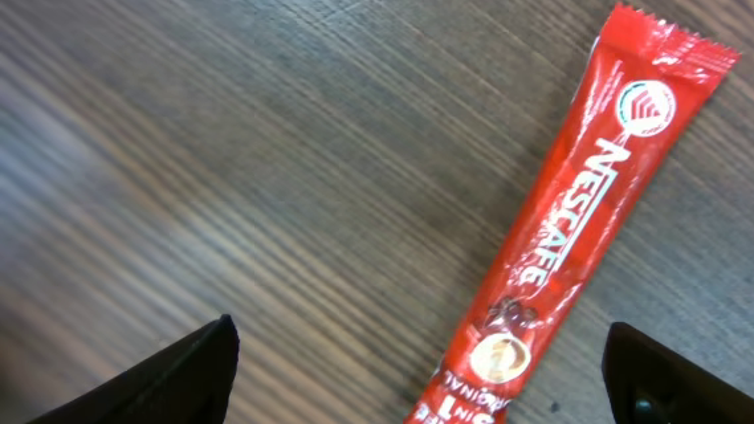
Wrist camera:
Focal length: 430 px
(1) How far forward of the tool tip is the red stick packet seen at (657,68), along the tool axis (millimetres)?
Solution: 46 millimetres along the approach axis.
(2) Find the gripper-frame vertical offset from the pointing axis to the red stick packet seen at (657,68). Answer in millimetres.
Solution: Move 52 millimetres up.
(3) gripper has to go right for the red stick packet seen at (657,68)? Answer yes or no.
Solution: Yes.
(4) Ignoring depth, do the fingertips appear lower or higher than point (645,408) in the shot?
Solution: The fingertips are higher in the shot.
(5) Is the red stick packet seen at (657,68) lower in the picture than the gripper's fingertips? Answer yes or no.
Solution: No.
